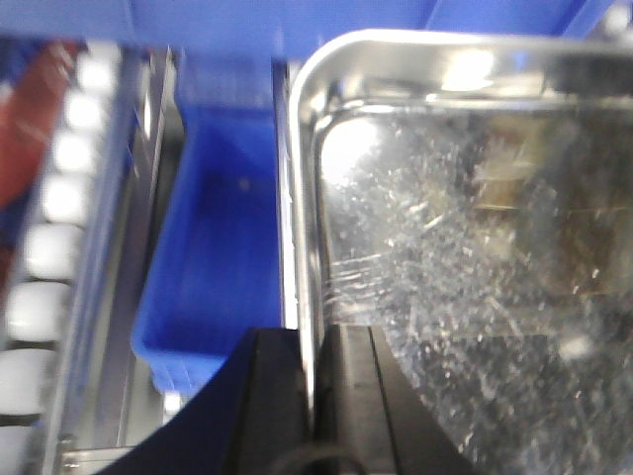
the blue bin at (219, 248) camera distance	85.9 centimeters
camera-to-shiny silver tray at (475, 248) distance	19.8 centimeters
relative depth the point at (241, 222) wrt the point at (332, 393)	79.8 centimeters
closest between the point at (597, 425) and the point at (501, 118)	the point at (597, 425)
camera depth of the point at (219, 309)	79.8 centimeters
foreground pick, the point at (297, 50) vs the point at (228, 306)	the point at (297, 50)
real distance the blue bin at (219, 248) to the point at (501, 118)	68.8 centimeters
